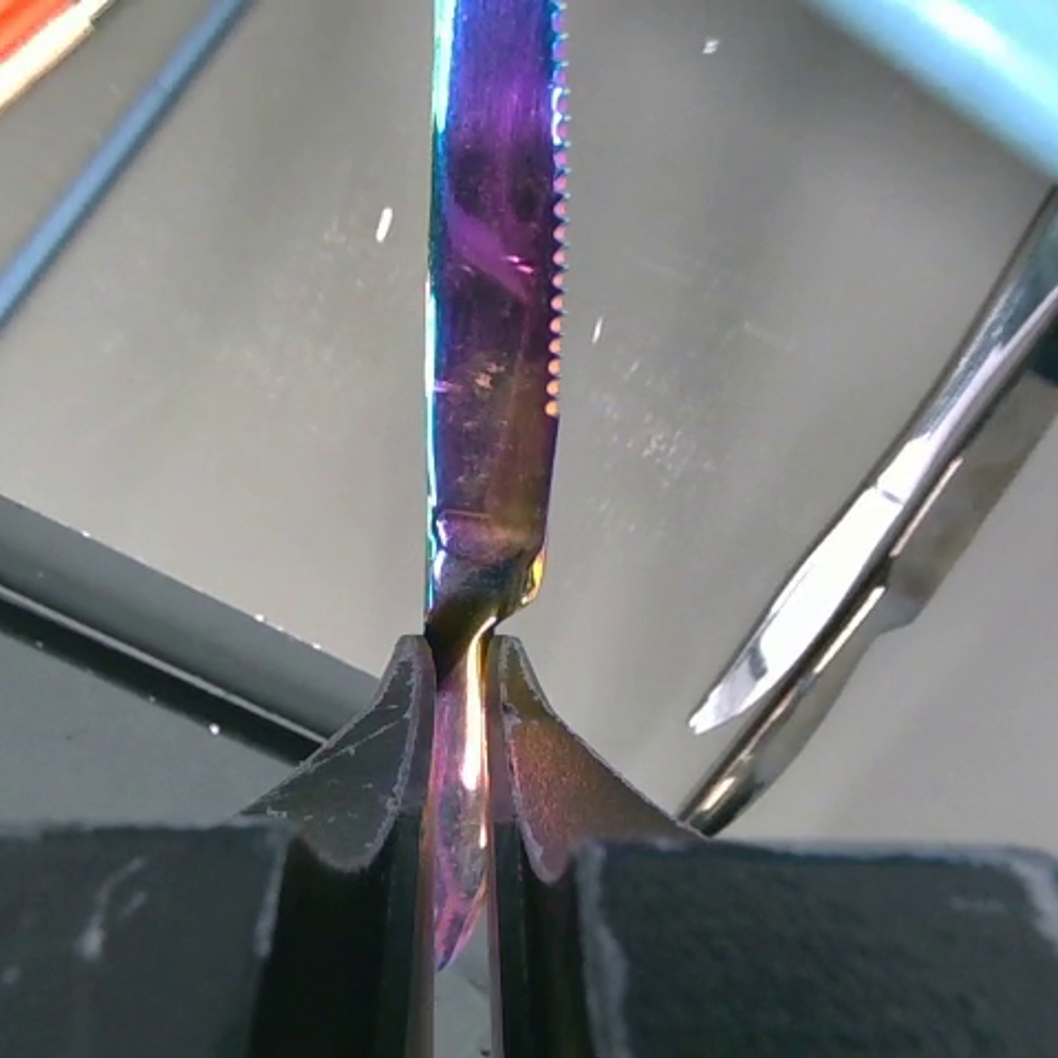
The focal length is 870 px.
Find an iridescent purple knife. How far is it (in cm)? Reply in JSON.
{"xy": [497, 89], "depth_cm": 11.5}
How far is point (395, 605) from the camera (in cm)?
25.8
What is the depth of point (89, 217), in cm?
21.8
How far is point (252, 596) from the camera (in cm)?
25.7
